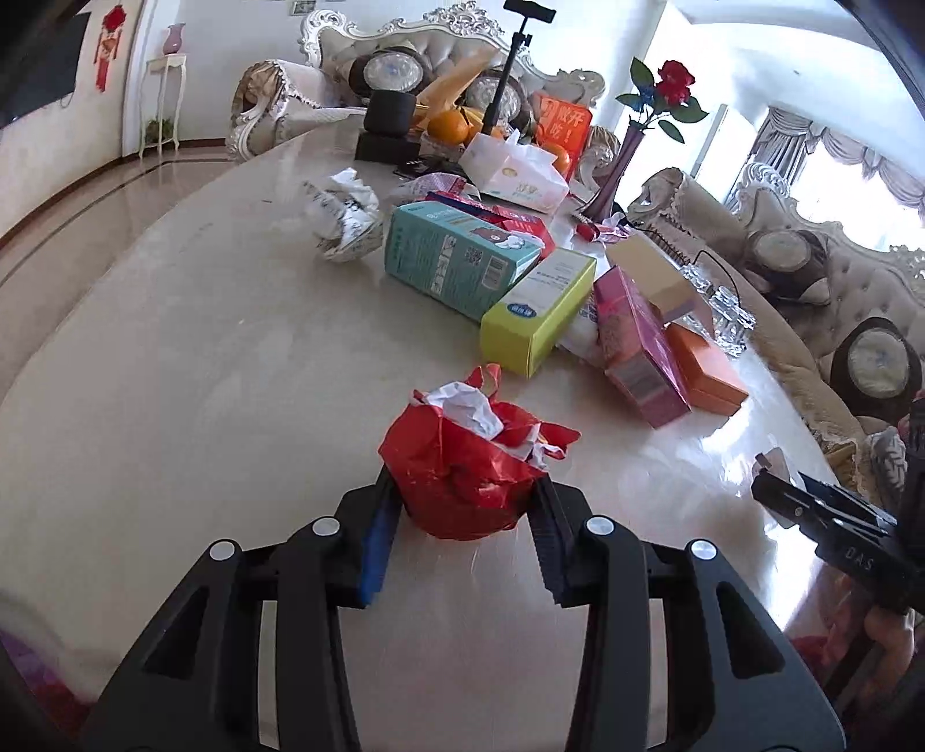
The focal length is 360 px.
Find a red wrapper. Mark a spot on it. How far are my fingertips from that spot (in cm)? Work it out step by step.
Where the fingertips would meet: pixel (461, 468), depth ≈ 13.1 cm
Red wrapper: pixel (463, 486), depth ≈ 8.9 cm
Forward = object depth - fingertip depth = 8.9 - 13.1 = -4.2 cm
Right of the fingertips ≈ 0.1 cm
Down from the fingertips ≈ -0.6 cm
Straight-line distance = √(forward² + right² + down²) = √((-4.2)² + 0.1² + (-0.6)²) = 4.2 cm
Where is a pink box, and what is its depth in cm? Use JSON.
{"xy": [640, 364], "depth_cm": 16.6}
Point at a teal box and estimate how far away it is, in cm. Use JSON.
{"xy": [461, 260], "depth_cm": 19.4}
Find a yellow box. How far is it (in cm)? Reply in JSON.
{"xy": [525, 324], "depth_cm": 16.8}
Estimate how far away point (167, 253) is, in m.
0.178
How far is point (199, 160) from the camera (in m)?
1.775
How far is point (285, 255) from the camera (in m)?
0.210
